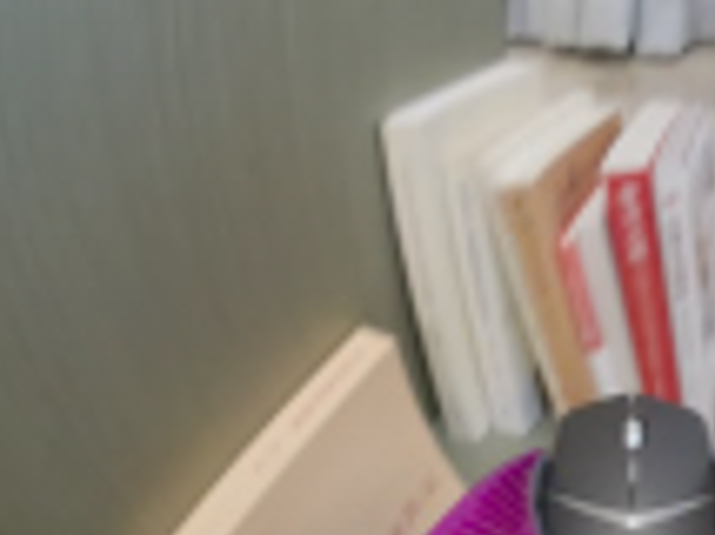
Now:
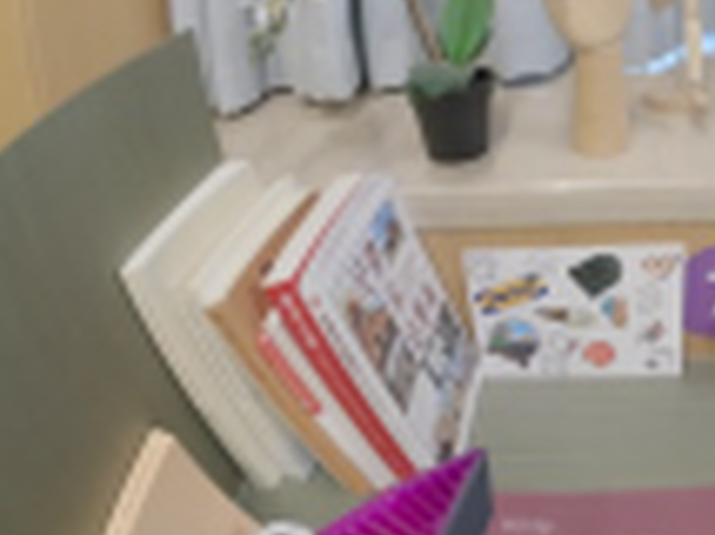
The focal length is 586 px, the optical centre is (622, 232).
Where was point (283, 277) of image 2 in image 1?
[632, 166]
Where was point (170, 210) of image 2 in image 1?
[450, 85]
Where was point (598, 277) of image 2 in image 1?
out of view
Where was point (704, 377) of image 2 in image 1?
out of view
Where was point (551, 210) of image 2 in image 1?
out of view
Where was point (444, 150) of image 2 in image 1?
out of view
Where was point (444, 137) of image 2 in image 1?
out of view
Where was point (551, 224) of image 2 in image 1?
out of view
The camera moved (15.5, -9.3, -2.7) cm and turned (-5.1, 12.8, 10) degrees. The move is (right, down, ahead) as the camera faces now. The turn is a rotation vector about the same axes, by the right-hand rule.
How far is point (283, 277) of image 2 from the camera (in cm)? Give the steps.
Match in image 1: (632, 166)
Lens distortion: too large to triangulate
Depth by eye ≈ 35.4 cm
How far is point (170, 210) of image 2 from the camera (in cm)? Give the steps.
Match in image 1: (450, 85)
Lens distortion: too large to triangulate
Depth by eye ≈ 38.9 cm
